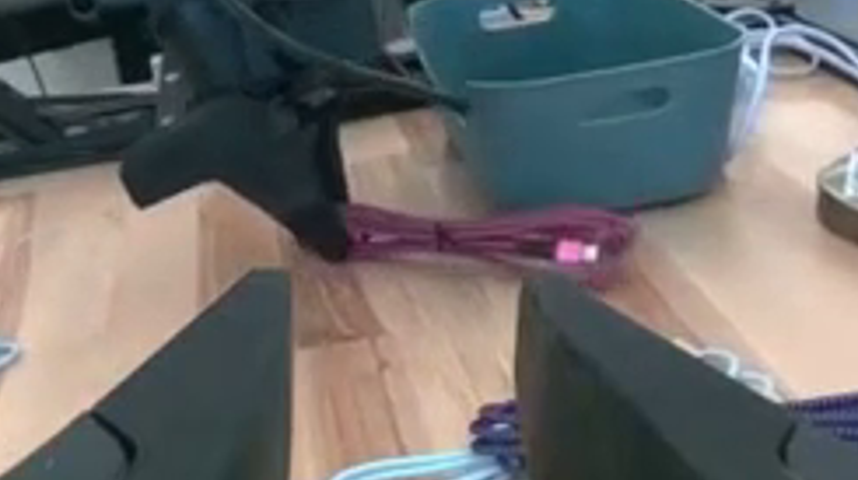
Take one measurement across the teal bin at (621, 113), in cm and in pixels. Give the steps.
Real size ≈ 13.4 cm
Opposite edges: (450, 91), (733, 91)
Apparent size = 733 − 450 = 283 px
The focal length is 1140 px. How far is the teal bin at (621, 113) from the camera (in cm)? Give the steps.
Depth = focal length × real size ÷ apparent size = 1140 × 13.4 ÷ 283 = 54.0 cm
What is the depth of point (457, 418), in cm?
42.7
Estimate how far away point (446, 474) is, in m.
0.394
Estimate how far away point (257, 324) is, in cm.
9.2
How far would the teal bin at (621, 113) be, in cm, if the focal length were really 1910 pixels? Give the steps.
Depth = focal length × real size ÷ apparent size = 1910 × 13.4 ÷ 283 = 90.4 cm
